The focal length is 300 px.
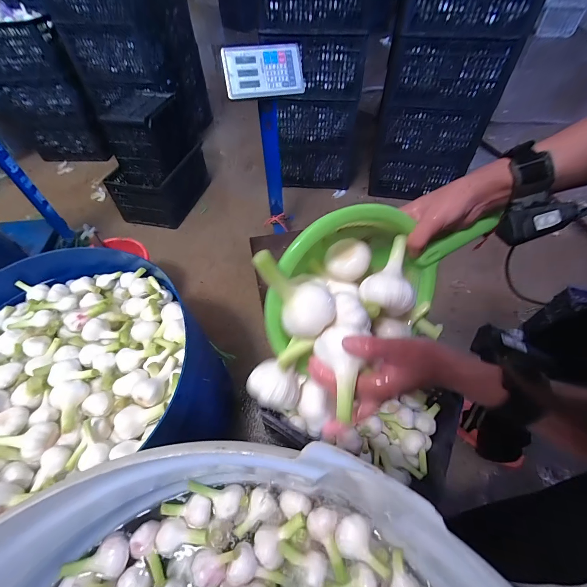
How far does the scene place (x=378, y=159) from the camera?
142.1 centimetres

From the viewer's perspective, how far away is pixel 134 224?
1536mm

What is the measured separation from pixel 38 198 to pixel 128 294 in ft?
2.691

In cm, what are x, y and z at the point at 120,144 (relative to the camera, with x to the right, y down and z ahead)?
(-77.4, -66.6, 133.5)

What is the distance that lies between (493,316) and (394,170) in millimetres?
796

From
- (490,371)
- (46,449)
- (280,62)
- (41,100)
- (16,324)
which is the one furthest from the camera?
(41,100)

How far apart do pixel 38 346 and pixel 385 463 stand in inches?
33.69

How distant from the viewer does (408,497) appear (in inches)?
13.97

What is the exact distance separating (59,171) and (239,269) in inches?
58.09

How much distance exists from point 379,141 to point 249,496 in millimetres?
1471

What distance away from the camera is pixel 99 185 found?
5.687 feet

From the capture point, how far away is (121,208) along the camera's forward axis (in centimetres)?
146.4

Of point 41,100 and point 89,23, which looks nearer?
point 89,23

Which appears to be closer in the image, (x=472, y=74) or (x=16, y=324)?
(x=16, y=324)

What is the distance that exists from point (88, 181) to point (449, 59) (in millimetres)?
1895

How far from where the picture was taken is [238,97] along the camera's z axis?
3.050ft

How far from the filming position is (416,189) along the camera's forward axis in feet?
4.911

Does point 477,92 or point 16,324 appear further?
point 477,92

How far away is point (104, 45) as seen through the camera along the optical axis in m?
1.459

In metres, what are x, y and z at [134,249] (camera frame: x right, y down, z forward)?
(-0.588, -0.163, 1.108)

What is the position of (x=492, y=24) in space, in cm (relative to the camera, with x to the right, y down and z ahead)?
(62.7, -84.8, 94.4)

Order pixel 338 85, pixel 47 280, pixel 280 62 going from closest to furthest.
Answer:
pixel 47 280
pixel 280 62
pixel 338 85

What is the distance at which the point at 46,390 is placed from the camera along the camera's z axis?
0.615 meters
